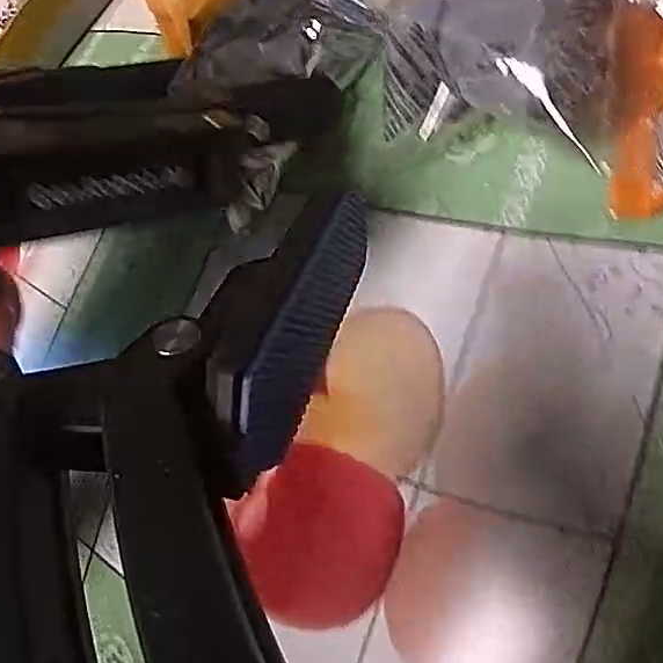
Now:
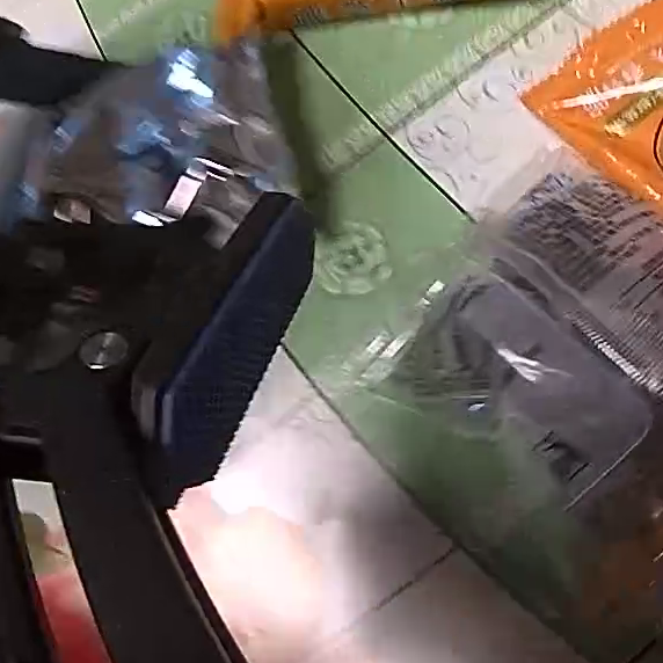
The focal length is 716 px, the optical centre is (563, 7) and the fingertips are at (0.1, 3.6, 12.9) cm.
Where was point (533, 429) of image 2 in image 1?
[482, 46]
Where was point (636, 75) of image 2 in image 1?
out of view
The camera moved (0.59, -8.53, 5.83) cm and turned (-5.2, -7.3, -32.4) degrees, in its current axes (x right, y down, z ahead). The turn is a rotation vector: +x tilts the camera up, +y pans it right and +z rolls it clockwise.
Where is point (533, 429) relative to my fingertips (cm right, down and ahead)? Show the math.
Match in image 1: (482, 46)
Lens distortion: too large to triangulate
Depth by eye ≈ 11.0 cm
Right of the camera ≈ -0.5 cm
Down from the camera ≈ 7.4 cm
From the fingertips = (right, down, depth) - fingertips = (-0.5, 7.4, 11.0) - (0.1, 3.6, 12.9) = (-0.6, 3.8, -1.9) cm
Between the fingers? no
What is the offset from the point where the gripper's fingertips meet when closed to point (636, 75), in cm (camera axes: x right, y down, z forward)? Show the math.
Match in image 1: out of view, so can't triangulate
Depth by eye ≈ 18.7 cm
Right of the camera = (x - centre x) * depth / focal length = (636 - 563) * 18.7 / 716 = 1.9 cm
Down from the camera = (y - centre y) * depth / focal length = (75 - 7) * 18.7 / 716 = 1.8 cm
From the fingertips = (right, down, depth) - fingertips = (1.9, 1.8, 18.7) - (0.1, 3.6, 12.9) = (1.8, -1.8, 5.8) cm
Between the fingers? no
